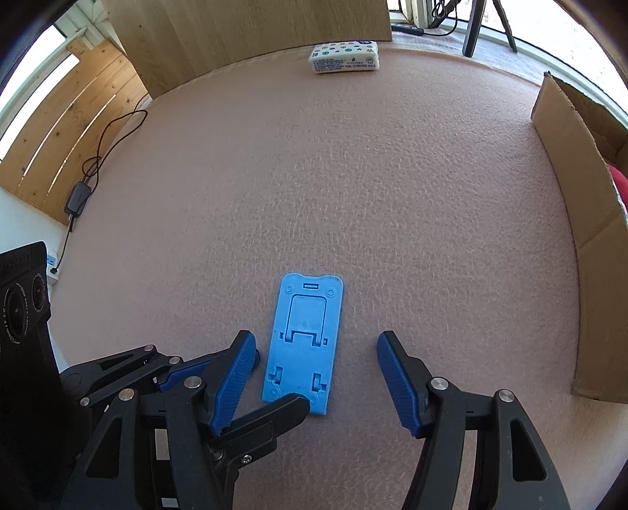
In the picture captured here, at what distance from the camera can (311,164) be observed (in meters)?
0.165

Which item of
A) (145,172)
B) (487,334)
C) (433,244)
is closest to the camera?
(487,334)

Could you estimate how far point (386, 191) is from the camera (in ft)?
0.473

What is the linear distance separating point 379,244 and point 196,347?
0.447 ft

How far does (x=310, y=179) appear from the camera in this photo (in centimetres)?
16.1

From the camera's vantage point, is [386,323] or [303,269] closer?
[386,323]

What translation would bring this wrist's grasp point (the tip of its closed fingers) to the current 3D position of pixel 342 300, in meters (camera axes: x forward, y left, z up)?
(0.002, -0.014, 0.021)

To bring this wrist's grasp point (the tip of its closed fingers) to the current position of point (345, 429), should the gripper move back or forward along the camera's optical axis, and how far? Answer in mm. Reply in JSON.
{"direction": "back", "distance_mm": 20}

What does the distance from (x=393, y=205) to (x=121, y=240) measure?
0.916ft

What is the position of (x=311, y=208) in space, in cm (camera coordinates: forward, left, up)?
(15.4, 0.3, 4.2)

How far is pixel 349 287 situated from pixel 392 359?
5.3 cm

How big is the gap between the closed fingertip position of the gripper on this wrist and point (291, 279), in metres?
0.037

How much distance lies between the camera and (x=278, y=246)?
0.151 meters

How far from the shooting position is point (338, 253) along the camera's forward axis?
14.0 cm

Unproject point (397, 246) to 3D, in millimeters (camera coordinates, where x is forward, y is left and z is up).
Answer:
(132, -47, 15)

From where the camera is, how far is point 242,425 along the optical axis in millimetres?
67

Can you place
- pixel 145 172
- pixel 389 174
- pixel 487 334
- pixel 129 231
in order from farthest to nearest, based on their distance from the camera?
1. pixel 145 172
2. pixel 129 231
3. pixel 389 174
4. pixel 487 334

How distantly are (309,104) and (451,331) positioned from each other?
22.3 cm

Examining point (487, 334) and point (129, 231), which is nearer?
point (487, 334)

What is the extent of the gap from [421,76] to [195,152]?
257 mm

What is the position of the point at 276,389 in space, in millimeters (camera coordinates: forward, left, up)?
(120, 21, -64)

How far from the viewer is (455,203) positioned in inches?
5.12

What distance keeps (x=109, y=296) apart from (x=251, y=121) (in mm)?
240

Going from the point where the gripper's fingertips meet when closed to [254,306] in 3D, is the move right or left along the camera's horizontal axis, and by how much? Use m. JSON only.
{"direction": "left", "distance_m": 0.038}

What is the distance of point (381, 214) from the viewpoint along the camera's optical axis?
0.461ft

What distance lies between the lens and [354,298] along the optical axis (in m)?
0.130
